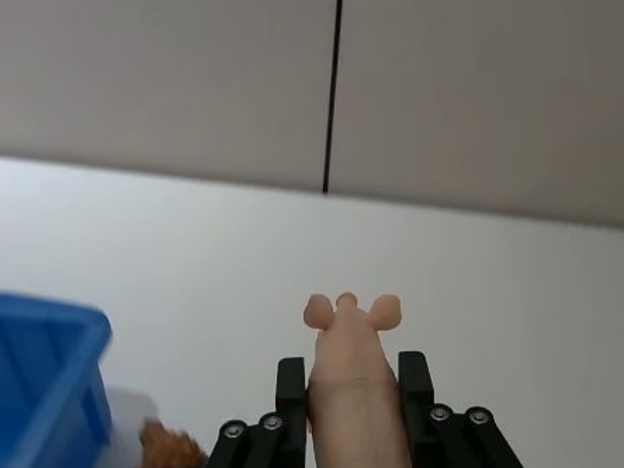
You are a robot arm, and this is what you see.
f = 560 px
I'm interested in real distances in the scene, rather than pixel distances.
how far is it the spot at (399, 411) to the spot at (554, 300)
0.280 m.
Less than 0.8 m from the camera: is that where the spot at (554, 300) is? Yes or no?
Yes.
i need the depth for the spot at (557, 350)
0.352 m.
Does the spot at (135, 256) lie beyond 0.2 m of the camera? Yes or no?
Yes.
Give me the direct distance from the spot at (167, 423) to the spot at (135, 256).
0.146 m.
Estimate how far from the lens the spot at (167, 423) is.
0.298 m.
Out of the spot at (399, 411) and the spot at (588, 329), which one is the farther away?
The spot at (588, 329).
